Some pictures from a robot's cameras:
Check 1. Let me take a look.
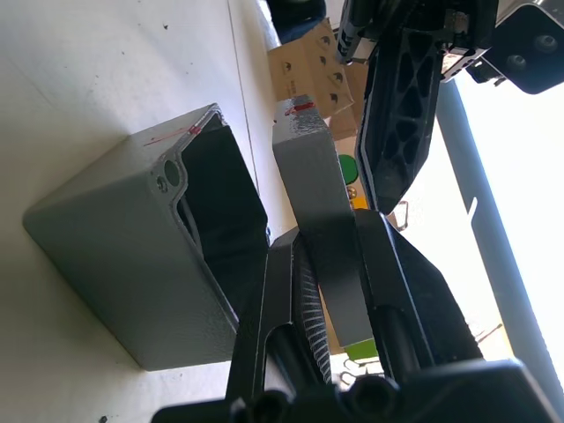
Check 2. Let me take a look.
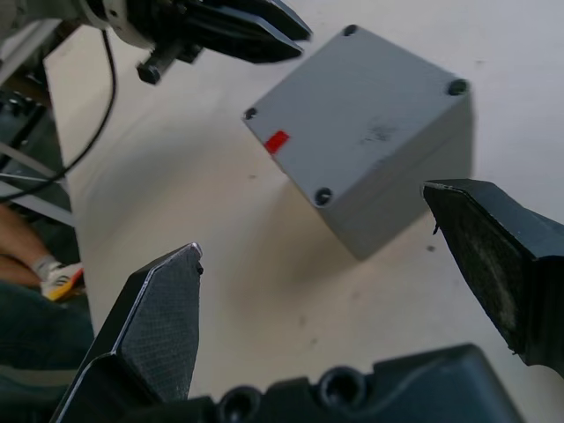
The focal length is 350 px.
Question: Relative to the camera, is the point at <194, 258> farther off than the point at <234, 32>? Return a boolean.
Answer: False

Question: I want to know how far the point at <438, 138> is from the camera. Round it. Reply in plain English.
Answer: In camera coordinates, the point at <438, 138> has a depth of 14 centimetres.

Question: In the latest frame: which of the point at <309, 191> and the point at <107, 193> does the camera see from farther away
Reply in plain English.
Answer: Of the point at <309, 191> and the point at <107, 193>, the one sitting further away is the point at <107, 193>.

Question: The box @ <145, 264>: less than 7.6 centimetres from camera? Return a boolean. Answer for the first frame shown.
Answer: False

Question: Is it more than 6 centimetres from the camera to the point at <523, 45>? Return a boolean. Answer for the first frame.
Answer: True

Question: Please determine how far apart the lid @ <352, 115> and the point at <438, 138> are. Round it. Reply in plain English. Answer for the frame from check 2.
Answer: A string stretched from the lid @ <352, 115> to the point at <438, 138> would measure 4 centimetres.

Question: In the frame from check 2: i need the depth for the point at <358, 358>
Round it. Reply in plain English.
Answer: The point at <358, 358> lies at roughly 16 centimetres from the camera.

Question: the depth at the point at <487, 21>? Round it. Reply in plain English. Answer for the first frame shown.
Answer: The picture puts the point at <487, 21> at a depth of 12 centimetres.

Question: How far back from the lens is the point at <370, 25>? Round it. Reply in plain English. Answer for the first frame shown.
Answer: The point at <370, 25> appears at a camera distance of 13 centimetres.

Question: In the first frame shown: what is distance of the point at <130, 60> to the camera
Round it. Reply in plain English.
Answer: The range from the camera to the point at <130, 60> is 16 centimetres.

